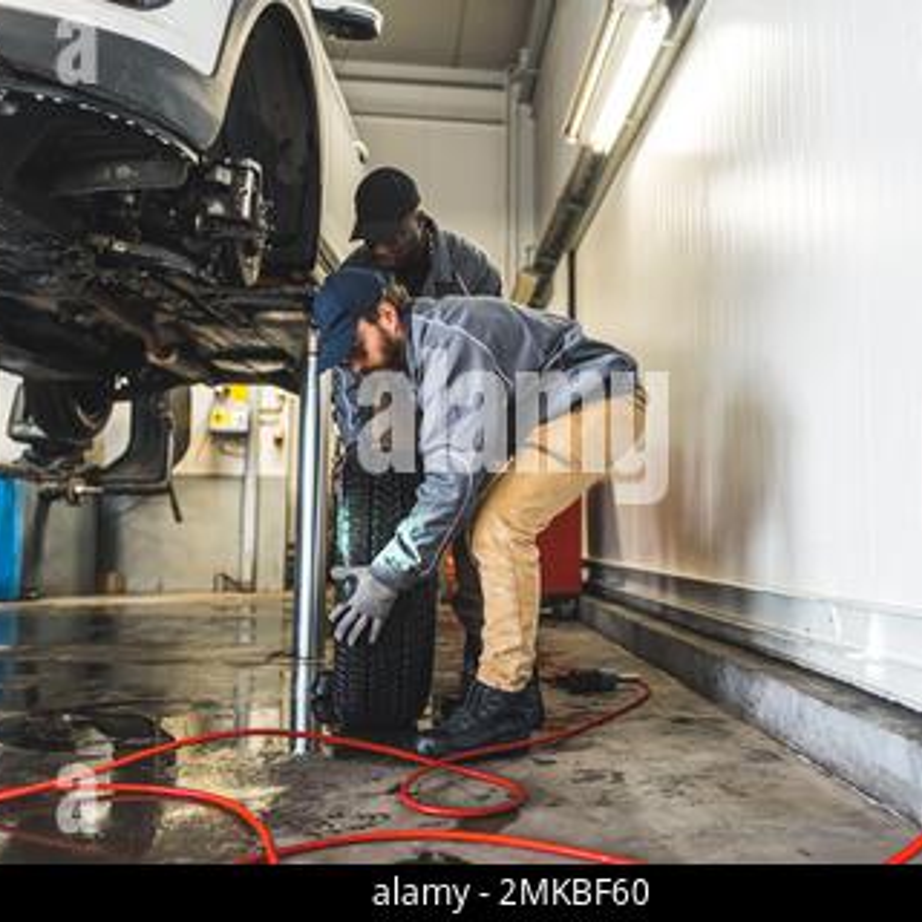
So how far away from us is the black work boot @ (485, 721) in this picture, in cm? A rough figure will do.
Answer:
239cm
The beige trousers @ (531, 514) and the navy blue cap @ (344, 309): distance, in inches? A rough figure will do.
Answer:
26in
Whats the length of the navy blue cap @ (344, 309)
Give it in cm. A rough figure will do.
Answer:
27cm
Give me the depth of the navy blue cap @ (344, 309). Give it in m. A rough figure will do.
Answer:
2.42m
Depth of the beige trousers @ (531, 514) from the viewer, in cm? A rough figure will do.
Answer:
252cm
